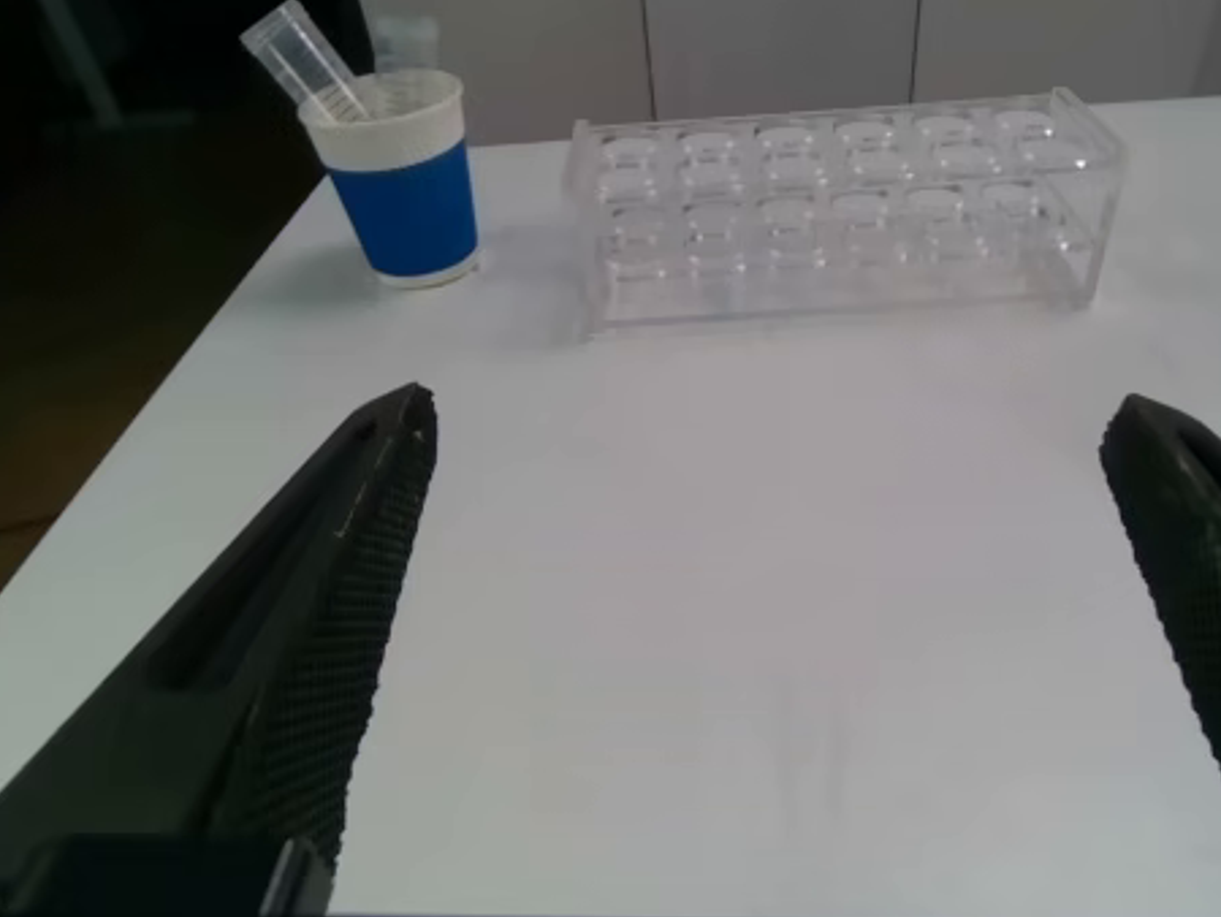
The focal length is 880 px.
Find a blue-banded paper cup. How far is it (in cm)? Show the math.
Location: (392, 155)
Edges: (385, 119), (432, 283)
Size in pixels = sqrt((432 - 385)^2 + (283 - 119)^2) = 171 px
Real size ≈ 8.6 cm
Depth = focal length * real size / size in pixels = 880 * 8.6 / 171 = 44.3 cm
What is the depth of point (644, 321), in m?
0.412
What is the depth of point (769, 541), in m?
0.307
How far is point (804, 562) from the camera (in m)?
0.298
